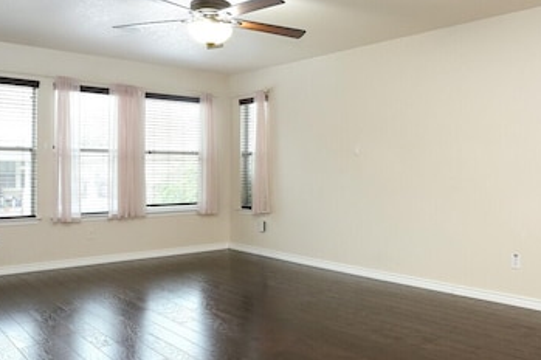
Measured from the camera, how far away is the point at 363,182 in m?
5.49

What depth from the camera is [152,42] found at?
18.0 ft

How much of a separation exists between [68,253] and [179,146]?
1985mm

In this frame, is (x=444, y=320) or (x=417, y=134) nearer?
(x=444, y=320)

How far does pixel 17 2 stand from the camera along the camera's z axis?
432cm

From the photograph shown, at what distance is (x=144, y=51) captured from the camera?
5.97m

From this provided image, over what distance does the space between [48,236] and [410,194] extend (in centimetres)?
421

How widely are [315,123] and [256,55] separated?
3.61 ft

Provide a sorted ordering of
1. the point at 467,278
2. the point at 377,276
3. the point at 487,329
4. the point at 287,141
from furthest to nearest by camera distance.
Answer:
the point at 287,141 > the point at 377,276 > the point at 467,278 > the point at 487,329

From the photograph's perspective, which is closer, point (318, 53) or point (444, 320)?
point (444, 320)

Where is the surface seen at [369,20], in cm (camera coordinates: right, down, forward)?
(94, -149, 449)

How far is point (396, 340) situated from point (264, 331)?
0.96 meters

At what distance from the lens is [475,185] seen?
173 inches

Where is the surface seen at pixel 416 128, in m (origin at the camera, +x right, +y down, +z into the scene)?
(1.53, -0.54, 4.92)

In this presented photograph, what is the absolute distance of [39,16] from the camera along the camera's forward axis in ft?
15.4

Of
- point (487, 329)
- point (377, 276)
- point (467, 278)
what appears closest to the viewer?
point (487, 329)

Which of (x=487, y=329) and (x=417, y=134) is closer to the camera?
(x=487, y=329)

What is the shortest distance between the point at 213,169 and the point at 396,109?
307 cm

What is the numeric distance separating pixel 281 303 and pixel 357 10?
8.79ft

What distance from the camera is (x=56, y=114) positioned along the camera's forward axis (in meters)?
5.98

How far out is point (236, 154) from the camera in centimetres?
746

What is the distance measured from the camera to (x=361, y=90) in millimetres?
5510

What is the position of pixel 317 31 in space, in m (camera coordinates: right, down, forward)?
(0.49, -1.50, 4.92)
